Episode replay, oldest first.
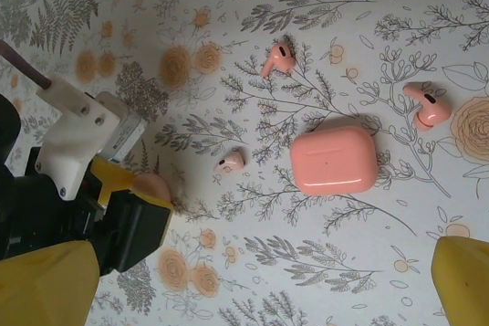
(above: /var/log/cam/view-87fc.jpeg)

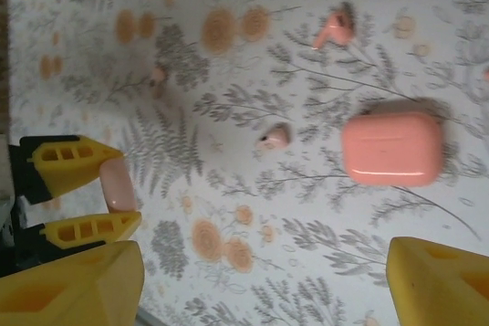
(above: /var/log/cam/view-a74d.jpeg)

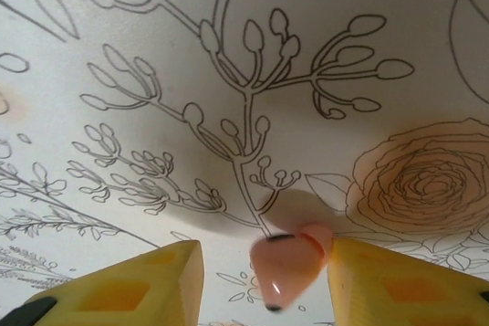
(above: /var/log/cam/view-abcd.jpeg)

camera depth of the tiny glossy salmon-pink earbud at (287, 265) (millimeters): 85
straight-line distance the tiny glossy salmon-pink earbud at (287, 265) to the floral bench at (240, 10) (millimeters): 60
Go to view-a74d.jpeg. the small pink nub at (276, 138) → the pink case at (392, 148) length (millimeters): 92
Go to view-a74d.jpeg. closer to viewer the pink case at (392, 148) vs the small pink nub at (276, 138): pink case
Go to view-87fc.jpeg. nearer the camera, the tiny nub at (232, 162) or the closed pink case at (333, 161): closed pink case
